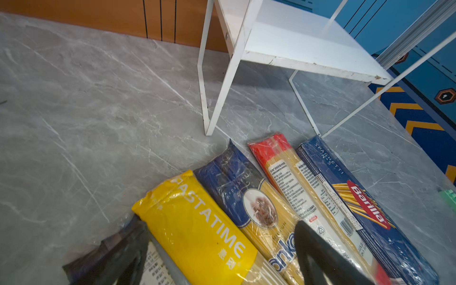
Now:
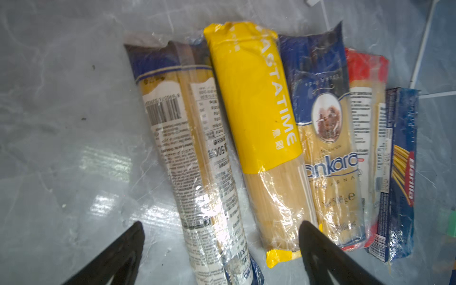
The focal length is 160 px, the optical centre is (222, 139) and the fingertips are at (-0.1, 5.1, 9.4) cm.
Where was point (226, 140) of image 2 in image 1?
out of view
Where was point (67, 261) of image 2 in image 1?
out of view
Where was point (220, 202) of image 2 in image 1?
out of view
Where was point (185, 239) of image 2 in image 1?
out of view
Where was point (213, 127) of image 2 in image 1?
out of view
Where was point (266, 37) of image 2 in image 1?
[182, 183]
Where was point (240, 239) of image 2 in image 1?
out of view
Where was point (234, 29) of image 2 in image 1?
[153, 195]
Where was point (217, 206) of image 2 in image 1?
out of view
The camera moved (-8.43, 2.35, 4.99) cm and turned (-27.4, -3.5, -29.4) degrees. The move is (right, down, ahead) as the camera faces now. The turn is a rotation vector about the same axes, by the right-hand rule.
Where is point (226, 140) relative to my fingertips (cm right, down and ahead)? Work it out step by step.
Same point in image 1: out of view, so can't triangulate
Estimated depth ≈ 19.3 cm
Right of the camera = (x - centre x) * depth / focal length = (226 - 222) * 19.3 / 160 = 0.5 cm
Down from the camera = (y - centre y) * depth / focal length = (140 - 139) * 19.3 / 160 = 0.1 cm
Offset = (right, down, depth) - fingertips = (0.5, 0.1, 19.3) - (-0.1, 5.1, 9.4) = (0.6, -5.0, 9.9) cm
Would the fingertips close on that exact spot? no
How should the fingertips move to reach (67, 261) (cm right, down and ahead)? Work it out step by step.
Same point in image 1: out of view, so can't triangulate
Estimated depth ≈ 14.6 cm
Right of the camera ≈ -14.2 cm
Down from the camera ≈ 10.4 cm
Offset = (right, down, depth) - fingertips = (-14.2, 10.4, 14.6) - (-0.1, 5.1, 9.4) = (-14.1, 5.3, 5.2) cm
Would the fingertips close on that exact spot? no
